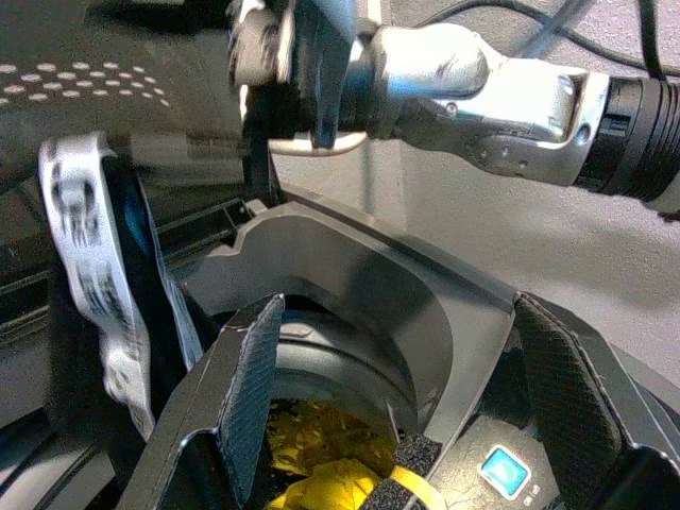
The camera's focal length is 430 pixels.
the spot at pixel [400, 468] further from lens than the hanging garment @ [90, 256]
no

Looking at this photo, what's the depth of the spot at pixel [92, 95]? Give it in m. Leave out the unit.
0.350

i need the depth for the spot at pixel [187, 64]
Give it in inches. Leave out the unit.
15.2

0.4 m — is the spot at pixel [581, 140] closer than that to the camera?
yes

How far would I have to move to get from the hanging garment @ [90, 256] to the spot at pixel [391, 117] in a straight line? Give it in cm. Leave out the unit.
16.6

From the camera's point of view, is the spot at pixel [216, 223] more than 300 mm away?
yes

